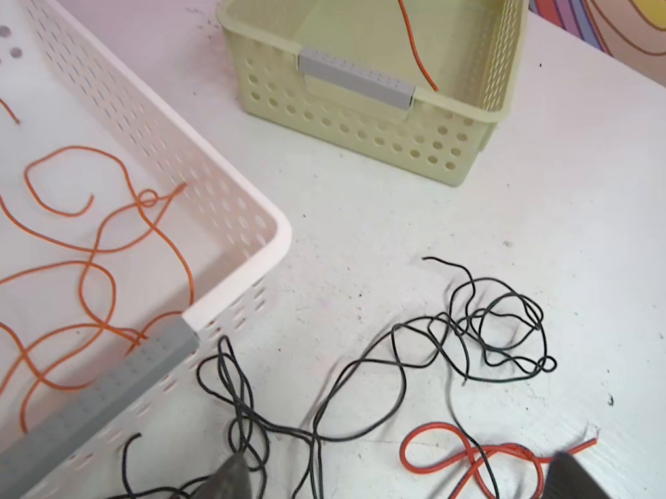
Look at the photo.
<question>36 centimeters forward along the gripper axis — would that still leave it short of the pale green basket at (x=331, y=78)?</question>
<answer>No</answer>
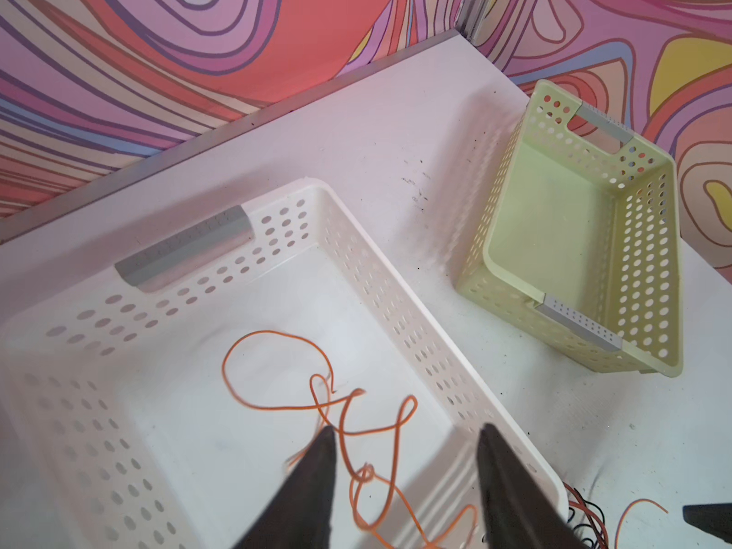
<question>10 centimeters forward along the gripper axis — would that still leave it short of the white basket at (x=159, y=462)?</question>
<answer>No</answer>
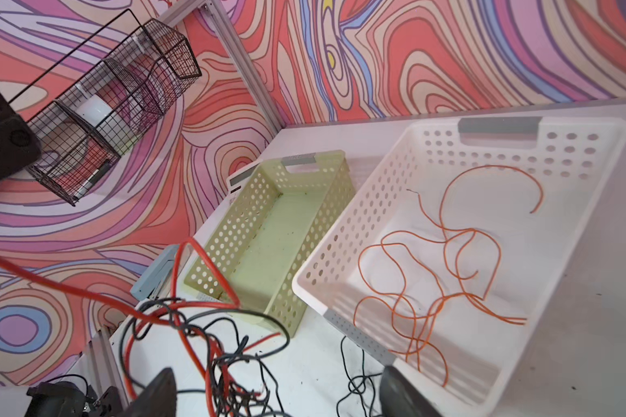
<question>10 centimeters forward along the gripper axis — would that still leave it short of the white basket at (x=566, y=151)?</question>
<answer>Yes</answer>
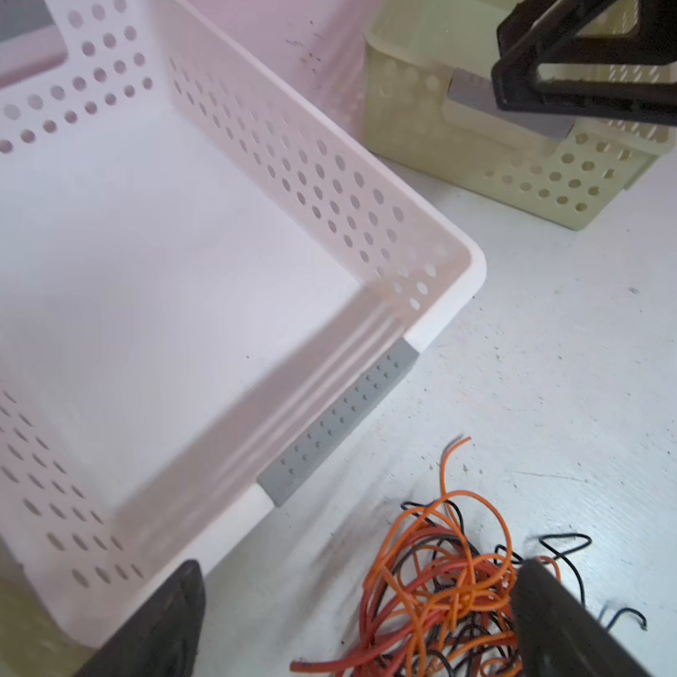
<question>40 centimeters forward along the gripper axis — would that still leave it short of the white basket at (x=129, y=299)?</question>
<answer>No</answer>
